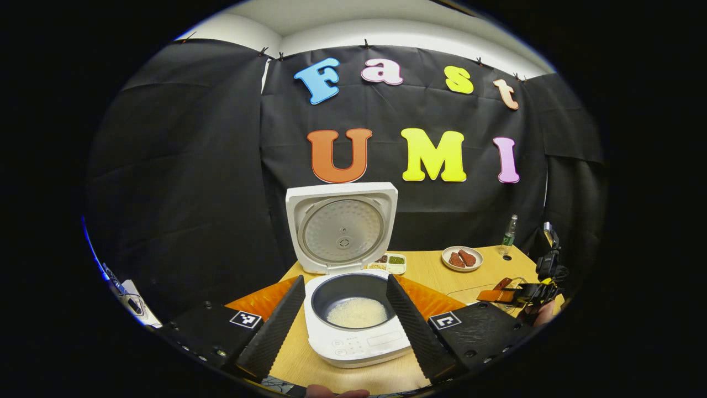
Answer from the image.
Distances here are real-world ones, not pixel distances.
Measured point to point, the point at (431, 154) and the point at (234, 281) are 45.0 inches apart.
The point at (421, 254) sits 27.4 inches from the camera.
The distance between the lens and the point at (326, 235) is 14.1 inches.
